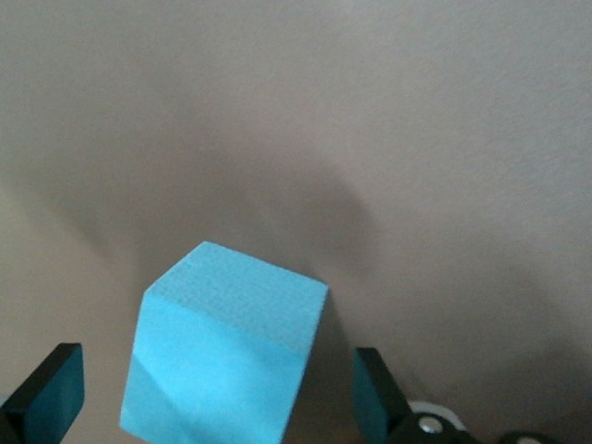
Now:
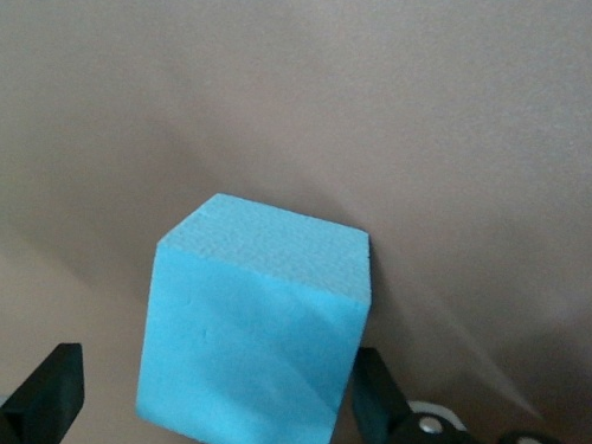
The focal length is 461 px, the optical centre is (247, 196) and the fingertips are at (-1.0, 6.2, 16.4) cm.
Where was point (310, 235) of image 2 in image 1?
[276, 287]
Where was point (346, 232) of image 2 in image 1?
[308, 285]
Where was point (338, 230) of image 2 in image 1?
[301, 282]
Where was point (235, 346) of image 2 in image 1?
[201, 380]
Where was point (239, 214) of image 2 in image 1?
[218, 264]
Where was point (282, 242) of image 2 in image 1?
[249, 293]
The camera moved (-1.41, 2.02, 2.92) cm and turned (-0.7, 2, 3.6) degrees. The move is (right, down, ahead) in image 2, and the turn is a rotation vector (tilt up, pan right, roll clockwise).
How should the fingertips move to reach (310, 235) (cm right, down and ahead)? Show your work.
Match in image 1: (276, 287)
Lens distortion: small
Corrected for the turn = (276, 287) rotated by (0.7, -2, -3.6) degrees = (265, 280)
Shift in x = 265 - 310 = -45 px
Pixels from centre = 265 - 247 = 18 px
Depth = (focal length · move right - pixels from centre · move ahead) / shift = (461 · (-1.41) - 18 · 2.92) / (-45) = (-650.01 - 52.56) / (-45) = -702.57 / (-45) = 15.6 cm
Right of the camera = (x - centre x) · depth / focal length = (310 - 247) · 15.6 / 461 = 2.1 cm
Down from the camera = (y - centre y) · depth / focal length = (235 - 196) · 15.6 / 461 = 1.3 cm
From the fingertips = (right, down, depth) - fingertips = (2.1, 1.3, 15.6) - (-1.0, 6.2, 16.4) = (3.1, -4.9, -0.8) cm
Between the fingers? no
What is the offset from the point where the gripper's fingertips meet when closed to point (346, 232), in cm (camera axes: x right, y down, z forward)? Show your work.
Match in image 1: (308, 285)
Lens distortion: small
Corrected for the turn = (308, 285) rotated by (0.7, -2, -3.6) degrees = (297, 275)
Shift in x = 297 - 346 = -49 px
Pixels from centre = 297 - 247 = 50 px
Depth = (focal length · move right - pixels from centre · move ahead) / shift = (461 · (-1.41) - 50 · 2.92) / (-49) = (-650.01 - 146) / (-49) = -796.01 / (-49) = 16.2 cm
Right of the camera = (x - centre x) · depth / focal length = (346 - 247) · 16.2 / 461 = 3.5 cm
Down from the camera = (y - centre y) · depth / focal length = (232 - 196) · 16.2 / 461 = 1.3 cm
From the fingertips = (right, down, depth) - fingertips = (3.5, 1.3, 16.2) - (-1.0, 6.2, 16.4) = (4.5, -4.9, -0.2) cm
Between the fingers? no
